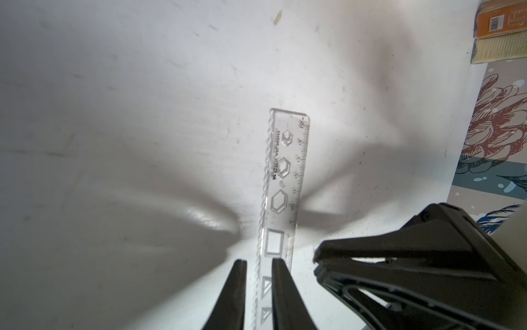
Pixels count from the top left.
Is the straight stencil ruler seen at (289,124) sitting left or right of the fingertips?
Pretty sure it's right.
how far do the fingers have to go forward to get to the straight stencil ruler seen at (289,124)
Roughly 0.042 meters.
